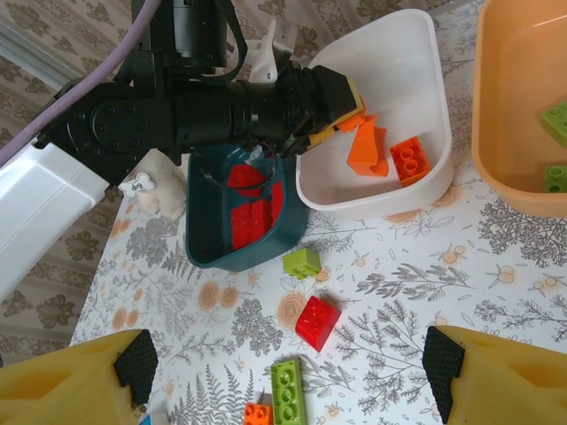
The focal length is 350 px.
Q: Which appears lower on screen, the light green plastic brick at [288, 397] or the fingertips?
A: the light green plastic brick at [288, 397]
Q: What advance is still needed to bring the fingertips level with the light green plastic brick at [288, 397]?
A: 0.169 metres
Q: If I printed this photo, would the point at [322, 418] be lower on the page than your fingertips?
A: yes
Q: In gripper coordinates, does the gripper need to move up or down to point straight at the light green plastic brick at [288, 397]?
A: down
